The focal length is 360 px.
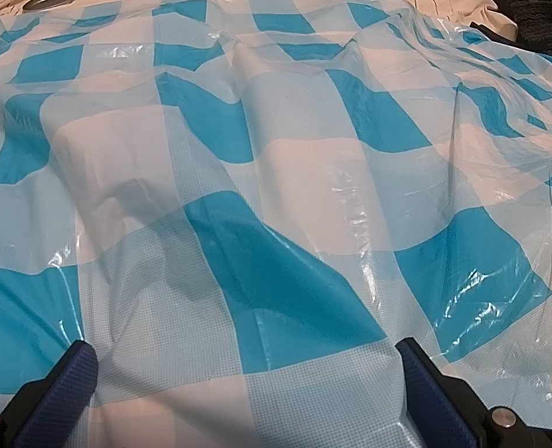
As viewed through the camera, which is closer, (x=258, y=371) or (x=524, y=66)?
(x=258, y=371)

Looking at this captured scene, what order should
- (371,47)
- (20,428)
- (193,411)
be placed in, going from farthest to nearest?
(371,47) → (193,411) → (20,428)

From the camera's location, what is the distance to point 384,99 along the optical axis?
20.0 cm

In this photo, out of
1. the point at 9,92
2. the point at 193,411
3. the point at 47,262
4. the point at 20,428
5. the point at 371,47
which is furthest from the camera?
the point at 371,47

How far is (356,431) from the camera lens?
8.1 centimetres

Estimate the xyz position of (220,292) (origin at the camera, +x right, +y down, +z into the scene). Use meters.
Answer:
(-0.017, 0.021, 0.106)

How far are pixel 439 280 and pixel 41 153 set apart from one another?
17.9 centimetres

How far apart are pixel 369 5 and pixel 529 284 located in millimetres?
378

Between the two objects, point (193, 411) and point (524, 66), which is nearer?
point (193, 411)

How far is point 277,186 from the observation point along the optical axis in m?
0.132

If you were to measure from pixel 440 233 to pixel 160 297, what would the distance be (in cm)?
11.2

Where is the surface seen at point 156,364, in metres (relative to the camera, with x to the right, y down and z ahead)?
(-0.034, 0.040, 0.092)

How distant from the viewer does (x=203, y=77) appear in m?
0.200

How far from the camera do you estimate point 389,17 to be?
1.129ft

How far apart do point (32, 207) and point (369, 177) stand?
0.146 m

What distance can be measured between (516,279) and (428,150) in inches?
3.25

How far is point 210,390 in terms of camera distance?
0.288ft

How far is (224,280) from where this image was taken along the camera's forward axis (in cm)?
10.7

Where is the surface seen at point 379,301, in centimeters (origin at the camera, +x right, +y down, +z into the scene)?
(3.6, 2.6, 11.7)

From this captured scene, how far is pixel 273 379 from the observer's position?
92 mm

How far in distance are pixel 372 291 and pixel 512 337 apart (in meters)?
0.060

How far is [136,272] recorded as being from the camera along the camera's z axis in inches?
4.21

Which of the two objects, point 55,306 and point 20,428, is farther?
point 55,306
